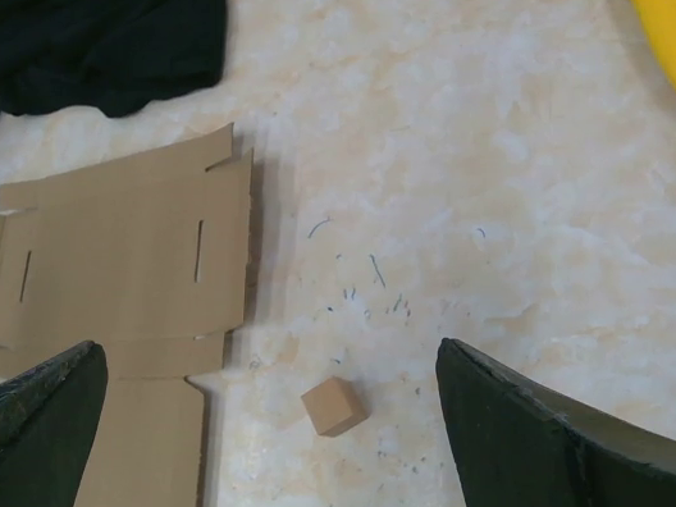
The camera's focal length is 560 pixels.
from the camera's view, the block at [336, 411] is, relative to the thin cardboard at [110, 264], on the right.
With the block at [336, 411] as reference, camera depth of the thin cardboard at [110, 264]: farther.
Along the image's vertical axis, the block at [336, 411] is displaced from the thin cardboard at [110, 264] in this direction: down.
